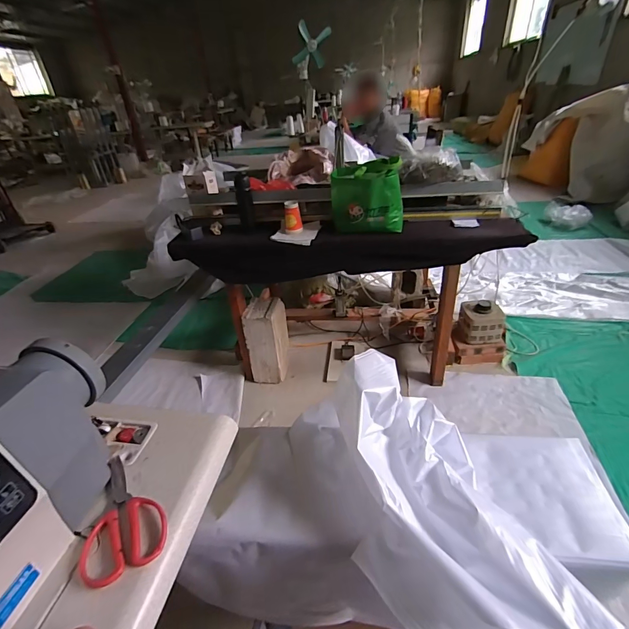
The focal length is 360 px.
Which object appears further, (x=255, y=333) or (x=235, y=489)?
(x=255, y=333)

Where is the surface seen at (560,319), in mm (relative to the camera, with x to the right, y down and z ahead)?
(1470, 27, 2155)

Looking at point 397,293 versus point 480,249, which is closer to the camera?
point 480,249

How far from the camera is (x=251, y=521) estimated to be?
0.700 meters

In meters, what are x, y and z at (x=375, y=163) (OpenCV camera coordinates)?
(0.215, -0.536, 1.260)

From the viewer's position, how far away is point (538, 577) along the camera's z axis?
548mm

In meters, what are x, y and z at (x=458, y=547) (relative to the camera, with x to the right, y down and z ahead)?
(0.241, 0.389, 0.599)

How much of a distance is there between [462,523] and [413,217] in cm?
108.1

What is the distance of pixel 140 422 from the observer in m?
0.637

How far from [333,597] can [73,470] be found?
604 millimetres

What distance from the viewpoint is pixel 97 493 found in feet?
1.680

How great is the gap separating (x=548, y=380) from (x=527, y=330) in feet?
1.511

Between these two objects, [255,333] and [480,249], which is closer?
[480,249]

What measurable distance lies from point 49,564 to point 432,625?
1.816 ft

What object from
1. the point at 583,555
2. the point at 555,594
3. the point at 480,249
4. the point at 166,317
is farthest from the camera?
the point at 166,317

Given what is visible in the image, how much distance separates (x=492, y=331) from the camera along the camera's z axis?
69.15 inches

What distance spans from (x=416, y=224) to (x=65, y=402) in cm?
123.7

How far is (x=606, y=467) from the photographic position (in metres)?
1.300

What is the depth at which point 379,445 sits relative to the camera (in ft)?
2.400

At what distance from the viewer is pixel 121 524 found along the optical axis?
18.74 inches

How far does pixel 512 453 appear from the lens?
79.5cm

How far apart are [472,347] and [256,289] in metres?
1.376

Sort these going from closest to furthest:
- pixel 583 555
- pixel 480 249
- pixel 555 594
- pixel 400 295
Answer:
1. pixel 555 594
2. pixel 583 555
3. pixel 480 249
4. pixel 400 295
